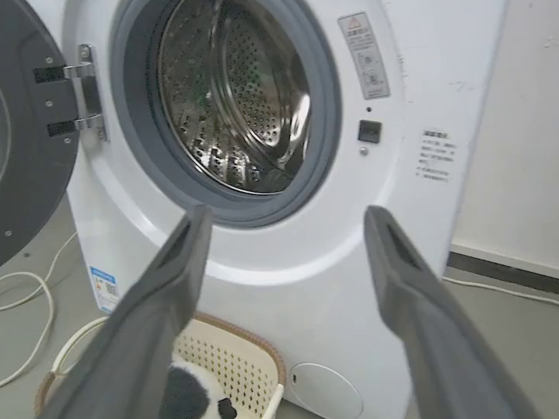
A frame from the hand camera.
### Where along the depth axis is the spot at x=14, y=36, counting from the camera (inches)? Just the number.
17.5

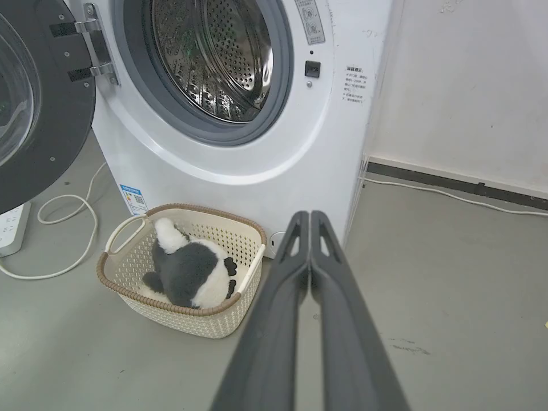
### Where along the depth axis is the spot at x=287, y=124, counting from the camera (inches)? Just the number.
18.7

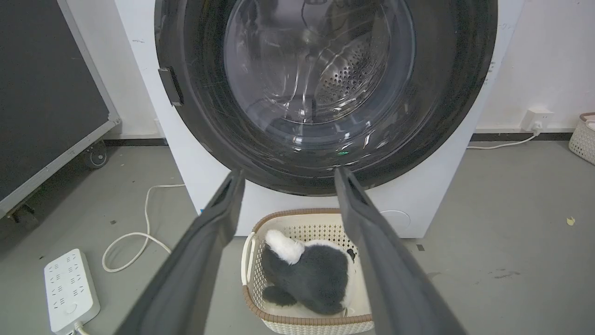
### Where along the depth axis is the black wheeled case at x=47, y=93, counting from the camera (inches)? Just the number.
29.3

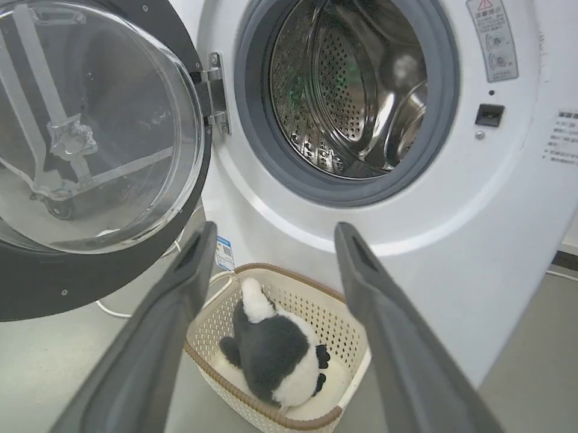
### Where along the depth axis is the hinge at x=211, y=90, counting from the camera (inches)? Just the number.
20.1

